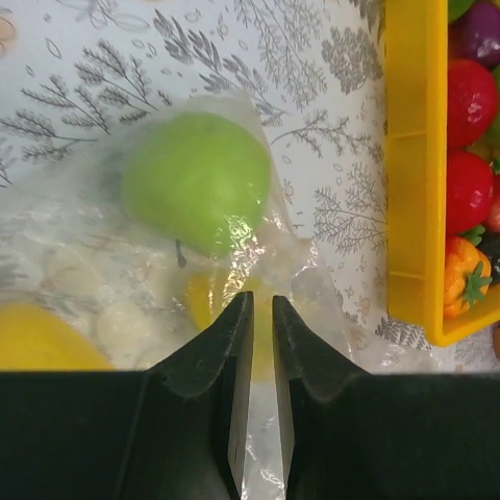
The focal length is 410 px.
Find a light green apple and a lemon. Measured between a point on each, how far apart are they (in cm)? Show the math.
Light green apple: at (196, 177), depth ~ 19.4 cm
Lemon: at (14, 335), depth ~ 17.9 cm
Offset across the image ~ 10.7 cm
Depth offset = 19.4 - 17.9 = 1.5 cm
Straight-line distance = sqrt(offset across the image**2 + depth offset**2) = sqrt(10.7**2 + 1.5**2) = 10.8 cm
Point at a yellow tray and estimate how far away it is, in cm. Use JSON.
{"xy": [416, 28], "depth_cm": 32.9}
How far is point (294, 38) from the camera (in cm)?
30.4
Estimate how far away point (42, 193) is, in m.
0.216
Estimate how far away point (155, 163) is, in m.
0.198
